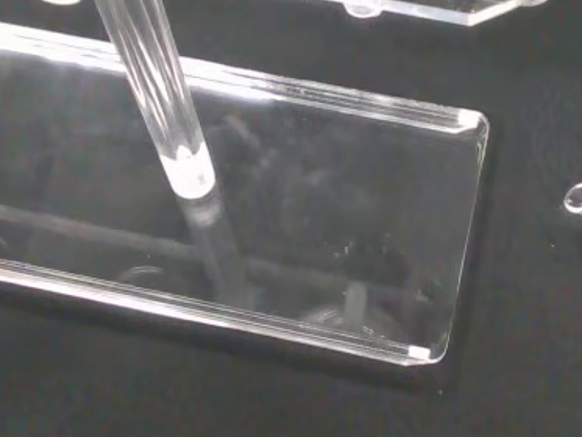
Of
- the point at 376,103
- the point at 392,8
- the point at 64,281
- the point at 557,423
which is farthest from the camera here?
the point at 376,103

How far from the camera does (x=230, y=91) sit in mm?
357

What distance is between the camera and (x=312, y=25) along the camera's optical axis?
36.9 centimetres

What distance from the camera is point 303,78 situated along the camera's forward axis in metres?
0.36

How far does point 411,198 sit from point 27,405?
0.15m

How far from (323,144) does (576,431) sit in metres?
0.13

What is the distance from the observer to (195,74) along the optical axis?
1.185 feet

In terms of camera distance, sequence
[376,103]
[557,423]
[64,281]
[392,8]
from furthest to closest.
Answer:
1. [376,103]
2. [64,281]
3. [557,423]
4. [392,8]

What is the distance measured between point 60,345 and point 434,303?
0.415 feet

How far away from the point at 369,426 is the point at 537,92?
140 millimetres

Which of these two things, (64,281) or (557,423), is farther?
(64,281)

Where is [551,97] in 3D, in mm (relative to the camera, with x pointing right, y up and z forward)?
(96, 45, 350)

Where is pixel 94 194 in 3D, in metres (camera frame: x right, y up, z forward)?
(-0.070, 0.008, 0.342)

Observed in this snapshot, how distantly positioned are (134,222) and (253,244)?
0.04 m

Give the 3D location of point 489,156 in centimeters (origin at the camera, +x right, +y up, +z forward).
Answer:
(7.1, 2.2, 34.2)

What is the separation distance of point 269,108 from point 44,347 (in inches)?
4.58

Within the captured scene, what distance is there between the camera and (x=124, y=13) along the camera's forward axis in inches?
9.55

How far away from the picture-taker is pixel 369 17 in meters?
0.37

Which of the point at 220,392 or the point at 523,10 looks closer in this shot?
the point at 220,392

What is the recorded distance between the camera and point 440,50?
0.36 m

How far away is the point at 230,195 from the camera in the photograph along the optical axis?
0.34m

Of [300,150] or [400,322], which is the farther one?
[300,150]

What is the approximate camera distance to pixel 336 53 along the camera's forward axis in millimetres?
363
